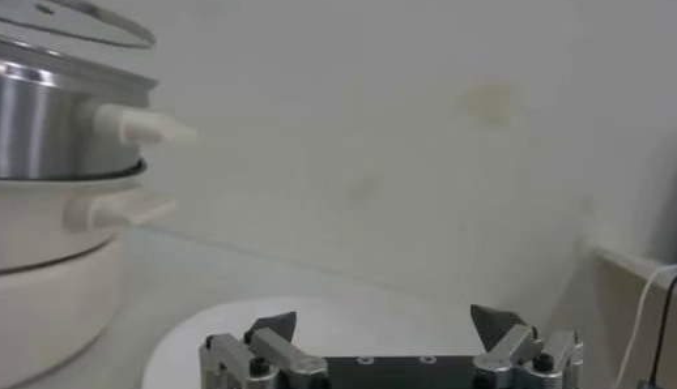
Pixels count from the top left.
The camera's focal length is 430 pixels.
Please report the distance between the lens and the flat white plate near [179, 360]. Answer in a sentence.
The flat white plate near [179, 360] is at a depth of 33.1 centimetres.
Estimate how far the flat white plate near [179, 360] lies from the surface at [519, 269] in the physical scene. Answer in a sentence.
From the surface at [519, 269] to the flat white plate near [179, 360] it is 55.4 centimetres.
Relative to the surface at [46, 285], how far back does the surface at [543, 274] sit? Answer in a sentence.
The front-to-back separation from the surface at [46, 285] back to the surface at [543, 274] is 41.2 centimetres.
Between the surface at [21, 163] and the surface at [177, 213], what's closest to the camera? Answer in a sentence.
Weighing the surface at [21, 163] against the surface at [177, 213] for camera distance, the nearer is the surface at [21, 163].
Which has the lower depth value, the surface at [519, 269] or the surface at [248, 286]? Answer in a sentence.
Comparing how far the surface at [519, 269] and the surface at [248, 286] are from the camera, the nearer is the surface at [248, 286].
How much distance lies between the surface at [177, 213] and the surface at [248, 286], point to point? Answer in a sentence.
Taking depth into account, the surface at [177, 213] and the surface at [248, 286] are 19.7 centimetres apart.
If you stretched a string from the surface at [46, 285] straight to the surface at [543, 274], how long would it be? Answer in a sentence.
A straight line from the surface at [46, 285] to the surface at [543, 274] would be 67.5 centimetres long.
